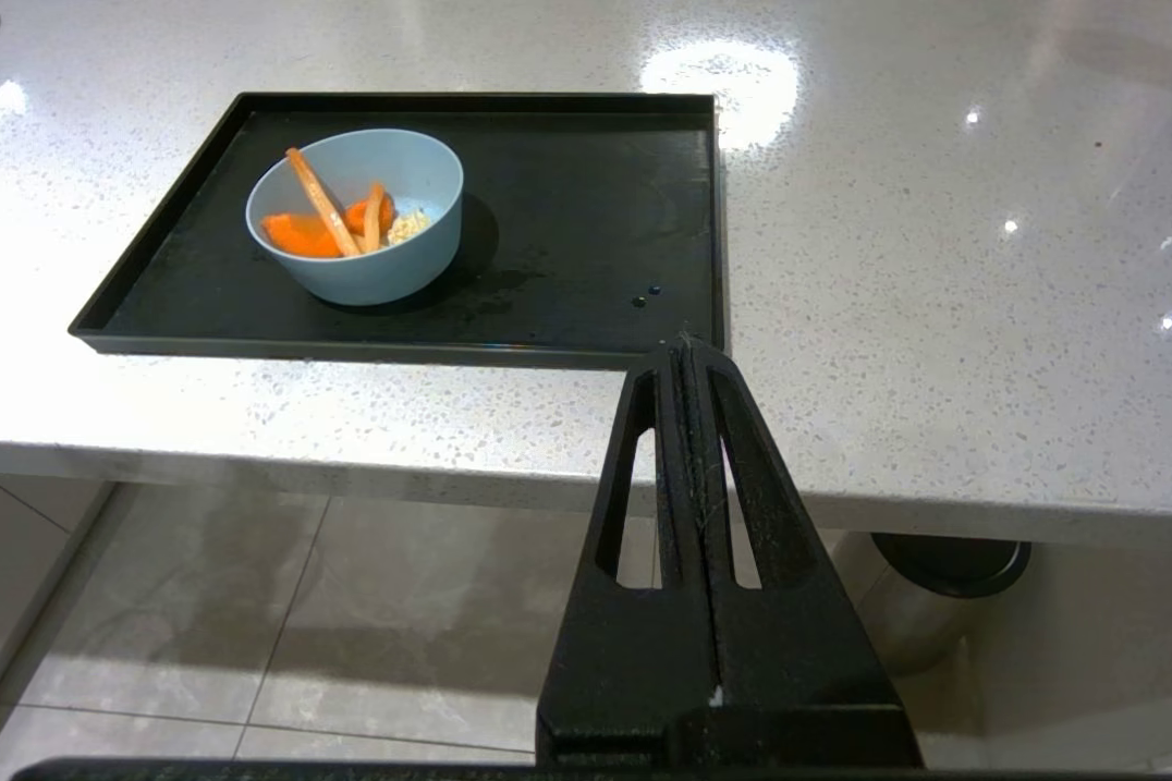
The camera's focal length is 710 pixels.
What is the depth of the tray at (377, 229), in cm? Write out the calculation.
True span ≈ 33.6 cm
Endpoints: (142, 228), (722, 231)
Apparent span = √((722 - 142)² + (231 - 228)²) = 580 px
Depth = focal length × true span / apparent span = 710 × 33.6 / 580 = 41.1 cm
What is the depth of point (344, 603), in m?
1.157
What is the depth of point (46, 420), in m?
0.344
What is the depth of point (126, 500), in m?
1.268
